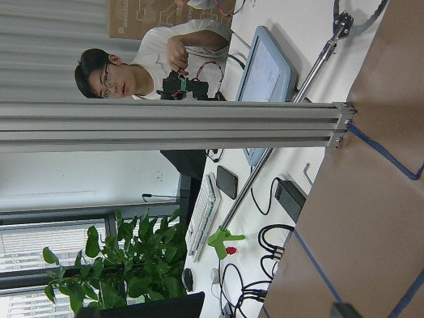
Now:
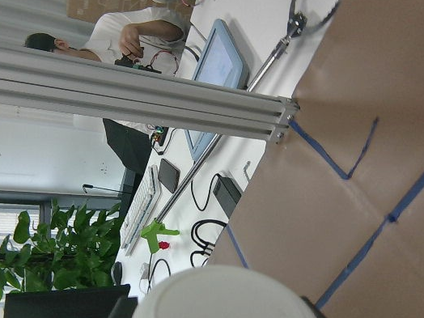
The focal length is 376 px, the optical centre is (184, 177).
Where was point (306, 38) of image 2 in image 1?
[354, 37]
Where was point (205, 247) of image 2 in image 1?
[273, 251]
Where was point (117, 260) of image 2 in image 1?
[186, 266]
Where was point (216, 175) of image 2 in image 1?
[276, 179]
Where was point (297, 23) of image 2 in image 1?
[343, 23]
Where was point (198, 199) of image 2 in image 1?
[260, 203]
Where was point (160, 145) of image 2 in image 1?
[214, 152]
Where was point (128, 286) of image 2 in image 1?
[202, 293]
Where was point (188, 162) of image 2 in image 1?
[245, 168]
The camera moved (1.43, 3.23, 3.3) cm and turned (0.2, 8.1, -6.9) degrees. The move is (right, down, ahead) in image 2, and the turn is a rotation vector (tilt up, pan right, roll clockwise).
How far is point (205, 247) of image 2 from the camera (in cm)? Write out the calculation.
Same point in image 1: (273, 251)
Lens distortion: small
With the camera's turn undone = (273, 251) rotated by (-0.2, -8.1, 6.9) degrees = (209, 258)
Disparity in y = 258 − 247 = 11 px
Pixels from centre = 258 − 177 = 81 px
Depth = (focal length × move down − pixels from centre × move ahead) ÷ disparity = (376 × 3.23 − 81 × 3.3) ÷ 11 = (1214.48 − 267.3) ÷ 11 = 947.18 ÷ 11 = 86.1 cm
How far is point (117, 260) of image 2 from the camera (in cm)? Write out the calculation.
Same point in image 1: (186, 266)
Lens distortion: small
With the camera's turn undone = (186, 266) rotated by (-0.2, -8.1, 6.9) degrees = (122, 265)
Disparity in x = 122 − 117 = 5 px, too small to triangulate
Depth by eye ≈ 168.6 cm
